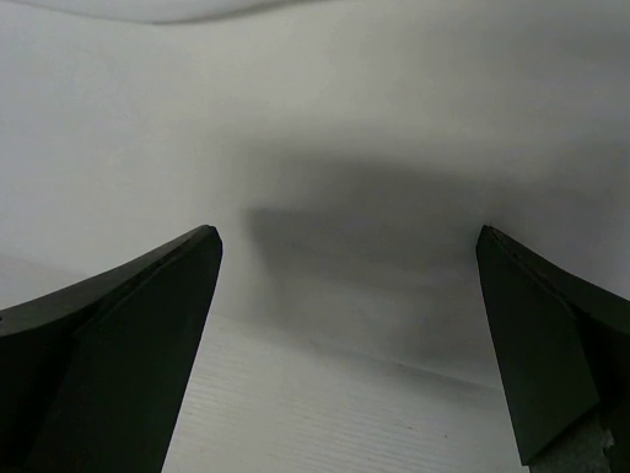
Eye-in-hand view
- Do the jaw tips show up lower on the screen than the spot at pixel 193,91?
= yes
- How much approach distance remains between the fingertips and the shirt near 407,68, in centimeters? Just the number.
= 3.2
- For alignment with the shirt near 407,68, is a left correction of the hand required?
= no
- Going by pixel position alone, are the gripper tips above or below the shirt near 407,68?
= below
